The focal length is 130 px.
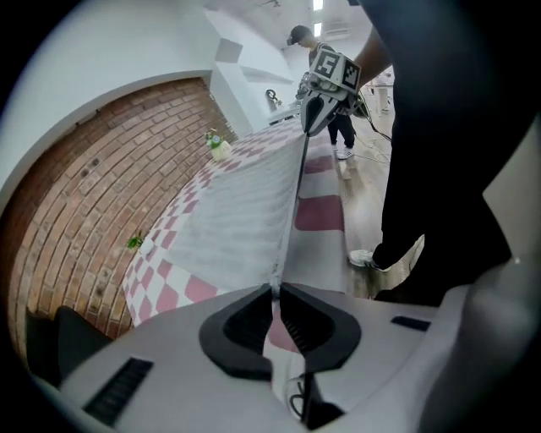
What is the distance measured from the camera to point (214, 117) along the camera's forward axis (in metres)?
0.88

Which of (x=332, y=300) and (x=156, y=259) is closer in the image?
(x=332, y=300)

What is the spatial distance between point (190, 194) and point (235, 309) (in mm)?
594

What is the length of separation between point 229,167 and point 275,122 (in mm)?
1371

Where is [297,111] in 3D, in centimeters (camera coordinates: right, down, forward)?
(27.7, -125.7, 121.0)

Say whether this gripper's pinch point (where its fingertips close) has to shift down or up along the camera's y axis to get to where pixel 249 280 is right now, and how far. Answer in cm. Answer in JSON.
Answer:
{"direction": "down", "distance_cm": 2.5}

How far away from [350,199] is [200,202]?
1.25 m

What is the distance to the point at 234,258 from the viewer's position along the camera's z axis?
0.18 metres

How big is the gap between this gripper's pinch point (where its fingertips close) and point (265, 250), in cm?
6.3

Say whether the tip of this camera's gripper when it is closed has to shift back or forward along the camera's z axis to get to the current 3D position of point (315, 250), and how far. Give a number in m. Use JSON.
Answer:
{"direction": "forward", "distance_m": 0.040}

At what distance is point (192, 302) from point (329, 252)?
22.3 centimetres

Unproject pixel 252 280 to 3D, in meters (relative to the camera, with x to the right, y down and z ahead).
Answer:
(-0.026, 0.078, 0.152)

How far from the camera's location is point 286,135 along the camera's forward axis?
19.37 inches

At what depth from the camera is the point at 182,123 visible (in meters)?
0.64

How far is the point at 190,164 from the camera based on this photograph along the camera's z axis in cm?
73.5

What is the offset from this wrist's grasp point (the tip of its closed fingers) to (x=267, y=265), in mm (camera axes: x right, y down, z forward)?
(-15, 6, 46)

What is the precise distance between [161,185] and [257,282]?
0.79 metres

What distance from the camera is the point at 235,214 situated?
255mm

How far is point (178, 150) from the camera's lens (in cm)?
65.0

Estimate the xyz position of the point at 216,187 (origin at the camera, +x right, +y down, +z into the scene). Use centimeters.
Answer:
(-19.0, -10.8, 40.3)

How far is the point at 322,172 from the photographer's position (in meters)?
0.24

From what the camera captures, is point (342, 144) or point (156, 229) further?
point (342, 144)

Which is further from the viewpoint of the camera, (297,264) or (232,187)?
(232,187)

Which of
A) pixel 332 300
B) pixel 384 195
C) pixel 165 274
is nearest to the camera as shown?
pixel 332 300

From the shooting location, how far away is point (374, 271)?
27.20 inches

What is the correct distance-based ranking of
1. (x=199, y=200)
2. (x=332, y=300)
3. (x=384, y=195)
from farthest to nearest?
(x=384, y=195) > (x=199, y=200) > (x=332, y=300)

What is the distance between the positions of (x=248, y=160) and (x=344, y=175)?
1322 mm
